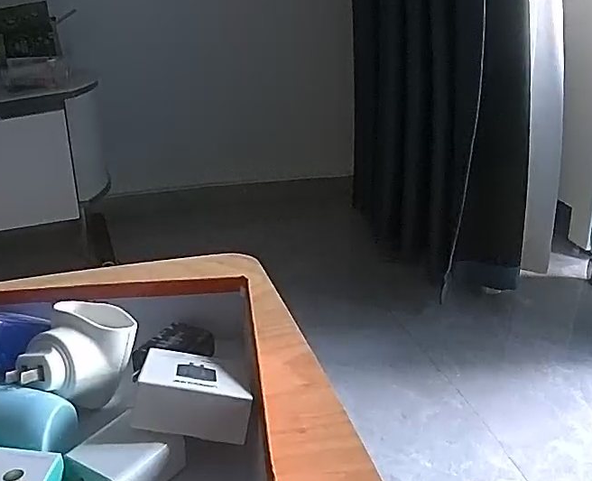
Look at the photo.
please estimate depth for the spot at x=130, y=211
1839 millimetres

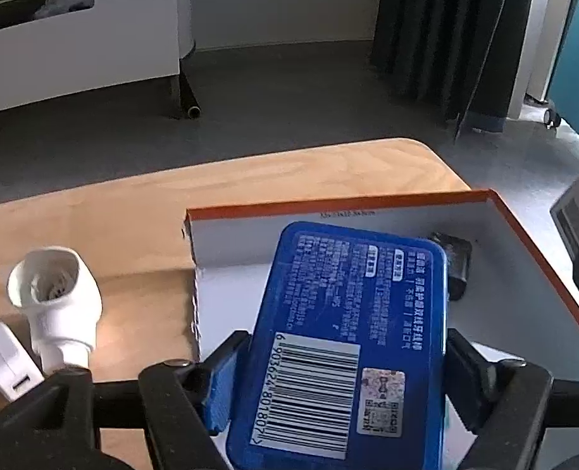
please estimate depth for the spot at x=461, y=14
1105 millimetres

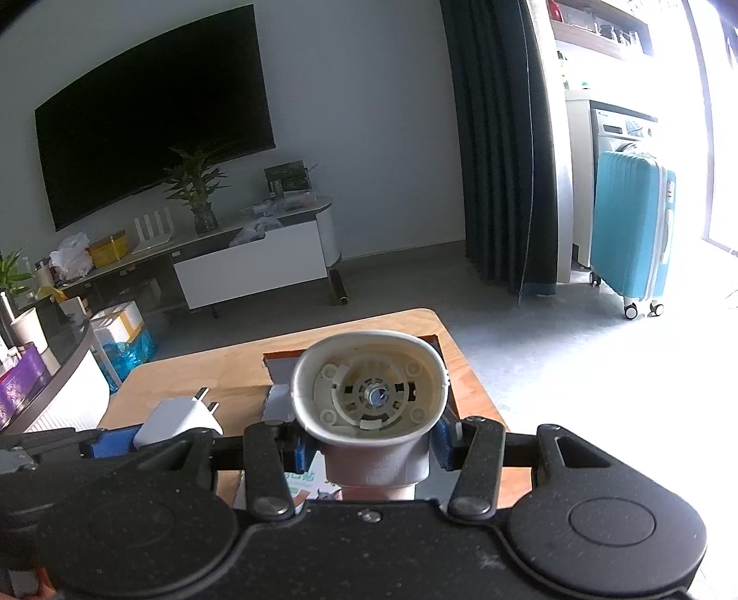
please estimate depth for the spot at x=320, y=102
1342 millimetres

